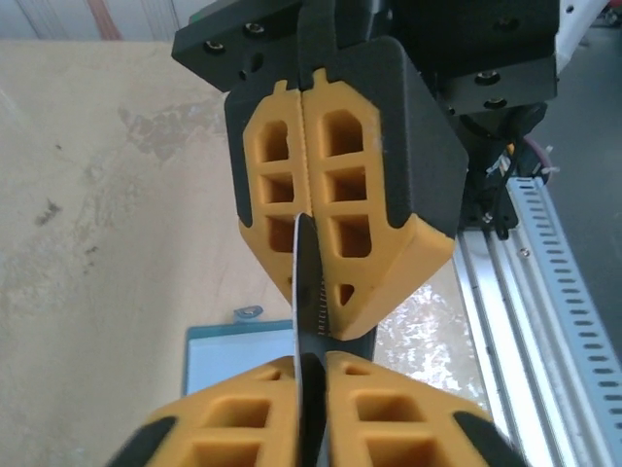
Query: camera to the surface at [23, 78] distance pls
Tell me briefly.
Result: 20.6 inches, roughly.
Query: distance between the surface at [510, 23] and the surface at [130, 429]? Tell me briefly.
Result: Close to 14.1 inches.
Query: the surface at [517, 363] further from lens than the surface at [285, 253]
Result: yes
Query: Estimate how far from the lens the surface at [515, 218] is. Tell me briefly.
Result: Approximately 16.2 inches.
Query: I need the actual distance from the surface at [517, 363] to the surface at [515, 218], not the on-screen one. Tell me briefly.
Result: approx 6.2 inches
Query: Need to know how much deeper the surface at [130, 429] is than the surface at [510, 23]. Answer in a sentence.
Result: The surface at [130, 429] is farther by 8.3 inches.
Query: Distance of the surface at [110, 81] from the lens? Tell me briefly.
Result: Looks like 20.7 inches.
